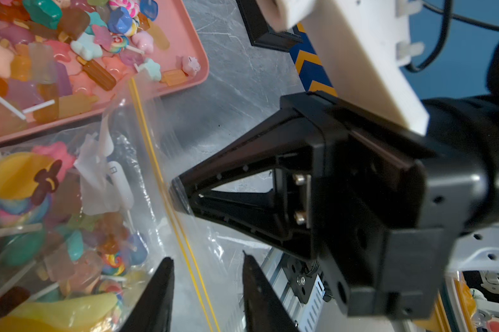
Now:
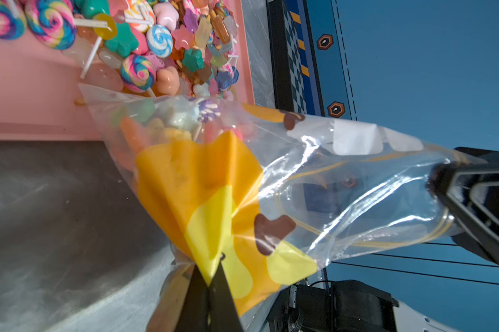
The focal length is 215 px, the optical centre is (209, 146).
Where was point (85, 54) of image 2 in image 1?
out of view
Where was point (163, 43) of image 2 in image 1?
out of view
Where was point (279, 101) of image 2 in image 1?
[249, 20]
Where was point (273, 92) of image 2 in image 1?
[238, 10]
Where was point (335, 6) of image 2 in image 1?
out of view
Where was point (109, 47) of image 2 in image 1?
out of view
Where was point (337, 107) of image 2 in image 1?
out of view
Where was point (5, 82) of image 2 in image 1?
out of view
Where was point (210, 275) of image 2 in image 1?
moved
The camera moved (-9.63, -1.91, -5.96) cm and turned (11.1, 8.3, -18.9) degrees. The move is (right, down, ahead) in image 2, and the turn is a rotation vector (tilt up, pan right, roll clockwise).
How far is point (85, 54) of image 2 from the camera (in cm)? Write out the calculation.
In image 1: out of view, so can't triangulate
Depth ≈ 14.4 cm
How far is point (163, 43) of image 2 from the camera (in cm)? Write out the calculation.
In image 1: out of view, so can't triangulate
Depth ≈ 18.8 cm
